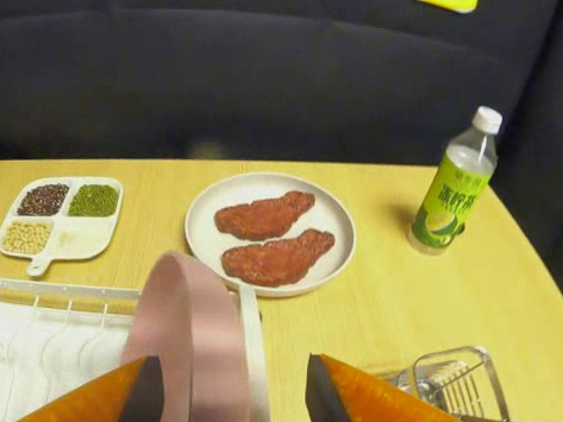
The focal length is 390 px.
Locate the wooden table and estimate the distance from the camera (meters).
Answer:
[399,309], 0.403 meters

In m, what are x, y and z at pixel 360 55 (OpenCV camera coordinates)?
(0.132, -0.286, 0.573)

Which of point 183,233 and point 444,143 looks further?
point 444,143

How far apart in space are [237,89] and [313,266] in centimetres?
33.9

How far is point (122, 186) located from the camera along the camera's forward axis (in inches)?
19.04

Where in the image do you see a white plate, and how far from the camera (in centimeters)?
[331, 219], 48.8 centimeters

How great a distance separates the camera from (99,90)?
518mm

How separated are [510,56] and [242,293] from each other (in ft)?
2.482

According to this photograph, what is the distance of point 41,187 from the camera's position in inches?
18.43

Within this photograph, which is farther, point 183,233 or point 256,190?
point 256,190

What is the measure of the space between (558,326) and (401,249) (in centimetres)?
26.2

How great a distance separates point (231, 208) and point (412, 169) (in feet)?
1.107

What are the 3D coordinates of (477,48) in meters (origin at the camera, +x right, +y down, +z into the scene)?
(0.381, -0.348, 0.610)

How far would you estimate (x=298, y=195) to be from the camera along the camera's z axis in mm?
505

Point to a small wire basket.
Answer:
(452, 380)

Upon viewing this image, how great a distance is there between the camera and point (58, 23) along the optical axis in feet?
1.386

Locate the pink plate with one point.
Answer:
[202,392]

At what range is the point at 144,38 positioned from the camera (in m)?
0.478

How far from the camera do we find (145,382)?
12.1 centimetres

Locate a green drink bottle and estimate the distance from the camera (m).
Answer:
[456,184], 0.396 m

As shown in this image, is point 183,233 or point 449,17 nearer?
point 183,233

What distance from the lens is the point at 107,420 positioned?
89mm
